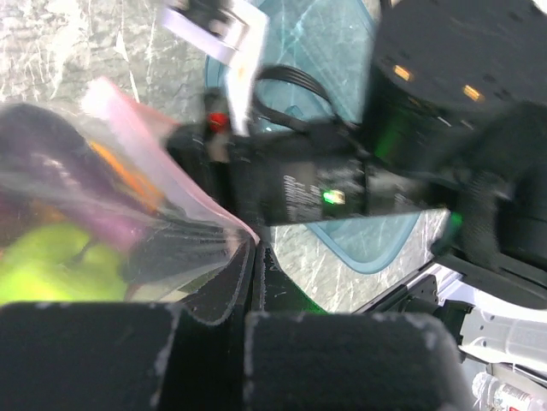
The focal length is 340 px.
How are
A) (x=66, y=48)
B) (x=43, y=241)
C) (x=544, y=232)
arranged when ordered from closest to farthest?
(x=544, y=232) → (x=43, y=241) → (x=66, y=48)

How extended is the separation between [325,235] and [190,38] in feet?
1.24

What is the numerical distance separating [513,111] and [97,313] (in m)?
0.13

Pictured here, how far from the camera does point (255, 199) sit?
6.78 inches

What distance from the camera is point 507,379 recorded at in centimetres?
80.0

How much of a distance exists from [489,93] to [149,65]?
1.061ft

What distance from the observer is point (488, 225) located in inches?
5.89

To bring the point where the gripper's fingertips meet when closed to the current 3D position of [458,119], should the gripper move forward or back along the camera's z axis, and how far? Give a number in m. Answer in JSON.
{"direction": "back", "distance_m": 0.037}

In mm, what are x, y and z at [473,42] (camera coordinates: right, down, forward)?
(64, -52, 105)

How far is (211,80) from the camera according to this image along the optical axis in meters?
0.38

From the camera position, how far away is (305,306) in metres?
0.08

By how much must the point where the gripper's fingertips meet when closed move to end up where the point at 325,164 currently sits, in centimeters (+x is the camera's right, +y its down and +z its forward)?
(3.3, -3.9, 2.0)

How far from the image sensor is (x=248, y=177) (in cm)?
16.5

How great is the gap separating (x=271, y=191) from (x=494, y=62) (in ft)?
0.35

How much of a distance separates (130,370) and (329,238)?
47.6cm

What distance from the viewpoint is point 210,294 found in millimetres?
86

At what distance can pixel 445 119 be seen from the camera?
11.3 centimetres

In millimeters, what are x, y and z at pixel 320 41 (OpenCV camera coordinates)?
(67, -231, 463)

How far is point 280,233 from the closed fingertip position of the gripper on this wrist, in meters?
0.30

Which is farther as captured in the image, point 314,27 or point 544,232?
point 314,27

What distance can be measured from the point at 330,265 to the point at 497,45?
16.72 inches

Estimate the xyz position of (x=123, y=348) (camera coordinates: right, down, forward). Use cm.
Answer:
(-1.4, 1.3, 3.1)

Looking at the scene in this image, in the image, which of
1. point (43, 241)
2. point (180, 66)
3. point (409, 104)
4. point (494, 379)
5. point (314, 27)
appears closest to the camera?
point (409, 104)

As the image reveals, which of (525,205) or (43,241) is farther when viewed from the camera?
(43,241)

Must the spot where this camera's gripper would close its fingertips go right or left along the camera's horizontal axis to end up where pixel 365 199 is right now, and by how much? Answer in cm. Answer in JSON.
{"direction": "right", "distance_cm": 5.5}

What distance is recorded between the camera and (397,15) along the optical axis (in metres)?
0.11

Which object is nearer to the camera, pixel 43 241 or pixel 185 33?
pixel 185 33
